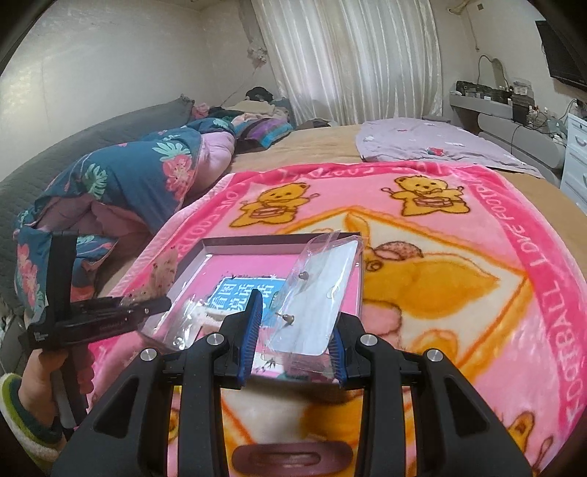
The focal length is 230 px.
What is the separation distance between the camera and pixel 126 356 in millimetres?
246

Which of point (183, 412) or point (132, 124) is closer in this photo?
point (183, 412)

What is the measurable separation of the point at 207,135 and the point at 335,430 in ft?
3.727

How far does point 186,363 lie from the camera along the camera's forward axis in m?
0.063

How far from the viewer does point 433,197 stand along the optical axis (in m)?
0.430

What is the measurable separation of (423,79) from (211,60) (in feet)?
8.706

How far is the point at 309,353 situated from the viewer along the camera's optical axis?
0.092m

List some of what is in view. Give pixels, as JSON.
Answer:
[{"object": "clear plastic sleeve", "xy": [315, 293]}, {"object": "brown oval hair clip", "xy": [289, 456]}]

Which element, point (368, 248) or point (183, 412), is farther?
point (368, 248)

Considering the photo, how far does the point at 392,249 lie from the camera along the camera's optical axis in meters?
0.335

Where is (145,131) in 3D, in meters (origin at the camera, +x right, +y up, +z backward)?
(-1.091, 0.817, -1.274)

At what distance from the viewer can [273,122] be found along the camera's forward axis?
1.360 meters

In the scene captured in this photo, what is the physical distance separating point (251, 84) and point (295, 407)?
300.9 centimetres

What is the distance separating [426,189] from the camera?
46.6 cm

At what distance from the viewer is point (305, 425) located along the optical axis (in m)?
0.158

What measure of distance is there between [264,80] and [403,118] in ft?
5.965

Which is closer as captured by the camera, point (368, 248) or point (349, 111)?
point (368, 248)

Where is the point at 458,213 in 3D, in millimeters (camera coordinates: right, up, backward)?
(338, 56, -363)
